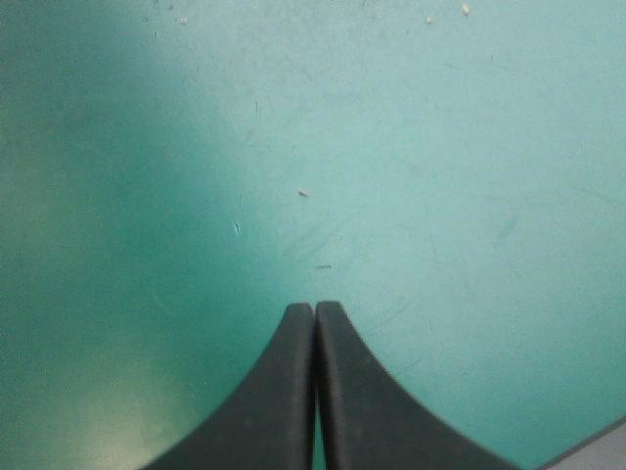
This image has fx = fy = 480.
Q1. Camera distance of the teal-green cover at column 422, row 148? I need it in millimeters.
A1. ~265 mm.

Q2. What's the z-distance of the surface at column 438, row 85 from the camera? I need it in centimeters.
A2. ~27.2 cm.

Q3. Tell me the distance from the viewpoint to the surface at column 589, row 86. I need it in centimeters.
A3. ~27.0 cm.

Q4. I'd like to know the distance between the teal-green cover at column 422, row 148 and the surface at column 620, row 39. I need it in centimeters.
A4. ~13.0 cm.

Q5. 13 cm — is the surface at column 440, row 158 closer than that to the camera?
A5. No.

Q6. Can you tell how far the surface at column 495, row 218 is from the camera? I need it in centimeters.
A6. ~25.5 cm.

